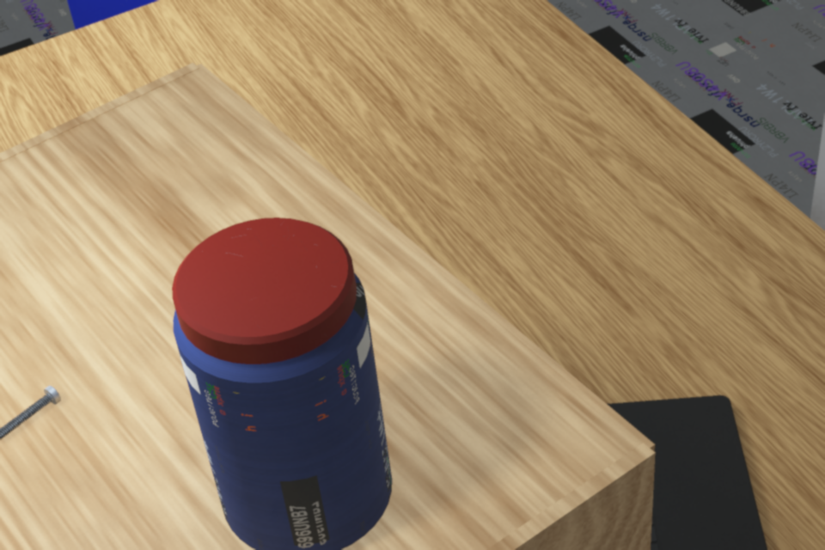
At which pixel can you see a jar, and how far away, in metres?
(284, 383), 0.563 metres

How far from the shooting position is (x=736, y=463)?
4.582 ft

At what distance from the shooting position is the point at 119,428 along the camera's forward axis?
0.71m

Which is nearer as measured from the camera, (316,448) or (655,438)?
(316,448)

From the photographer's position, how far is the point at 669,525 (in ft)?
4.43

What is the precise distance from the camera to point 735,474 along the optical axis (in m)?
1.39

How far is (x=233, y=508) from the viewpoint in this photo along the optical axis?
2.078ft

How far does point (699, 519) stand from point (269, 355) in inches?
34.67

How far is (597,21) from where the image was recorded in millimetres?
3519

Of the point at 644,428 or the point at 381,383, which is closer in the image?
the point at 381,383

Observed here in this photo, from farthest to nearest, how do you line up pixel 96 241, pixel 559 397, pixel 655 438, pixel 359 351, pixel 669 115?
pixel 669 115
pixel 655 438
pixel 96 241
pixel 559 397
pixel 359 351

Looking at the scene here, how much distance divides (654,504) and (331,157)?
2.139ft

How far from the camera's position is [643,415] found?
144.9 centimetres

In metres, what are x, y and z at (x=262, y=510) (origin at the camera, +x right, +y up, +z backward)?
(-0.063, -0.099, -0.619)

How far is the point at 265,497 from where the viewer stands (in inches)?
24.09

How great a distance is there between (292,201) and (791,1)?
9.592 feet

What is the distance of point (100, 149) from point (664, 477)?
0.72 meters

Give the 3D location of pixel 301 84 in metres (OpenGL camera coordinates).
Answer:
(-0.146, 0.249, -1.922)
